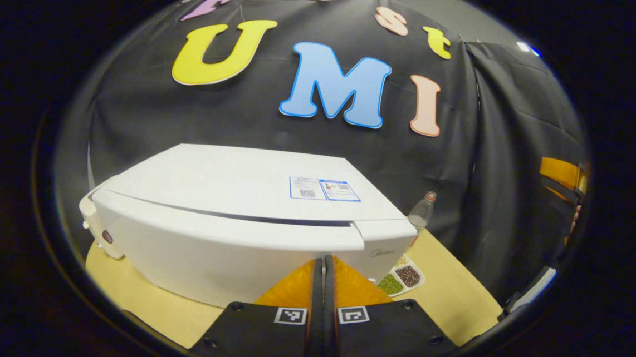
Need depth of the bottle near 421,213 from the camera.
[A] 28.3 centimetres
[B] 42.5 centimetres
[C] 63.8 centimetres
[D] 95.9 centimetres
B
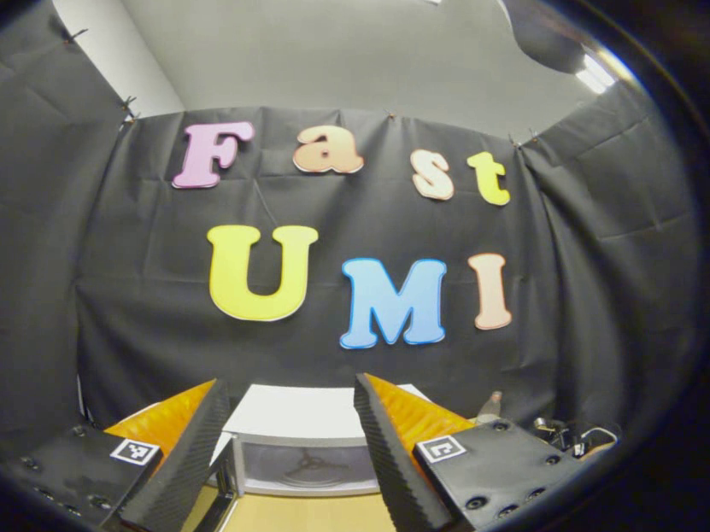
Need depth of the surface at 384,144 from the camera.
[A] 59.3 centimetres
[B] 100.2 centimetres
B
